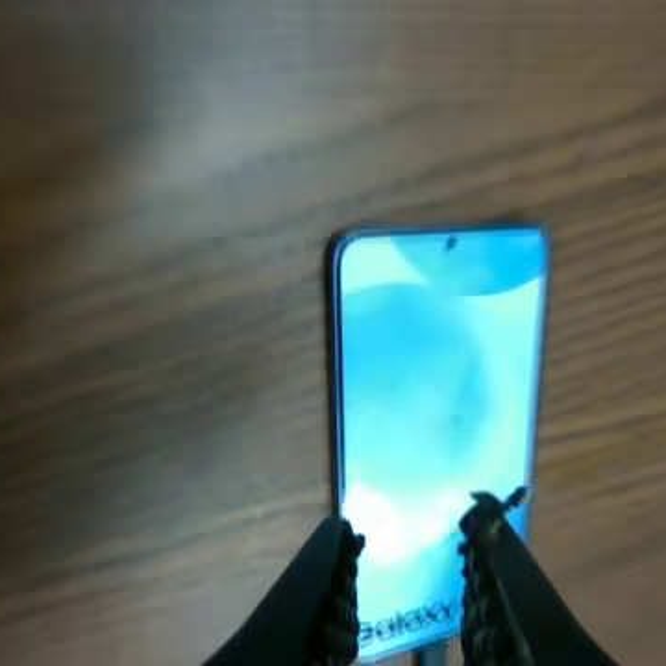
Q: Under 20 cm from my fingertips to the phone near (x=437, y=311)? True or false?
A: true
